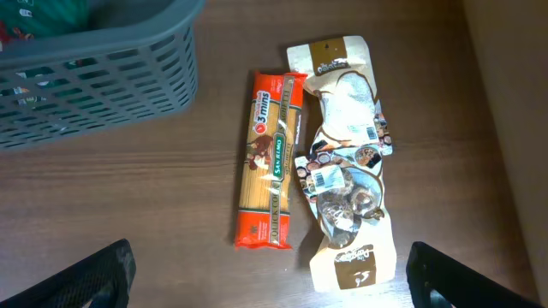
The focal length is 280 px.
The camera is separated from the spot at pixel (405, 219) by 49 centimetres.
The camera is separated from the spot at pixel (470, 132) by 54 centimetres.
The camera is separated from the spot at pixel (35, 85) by 25 centimetres.
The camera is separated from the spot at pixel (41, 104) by 30 centimetres.
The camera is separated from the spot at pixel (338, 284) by 43 centimetres.
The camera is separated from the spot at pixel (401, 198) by 50 centimetres.
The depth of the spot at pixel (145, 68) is 28 centimetres.
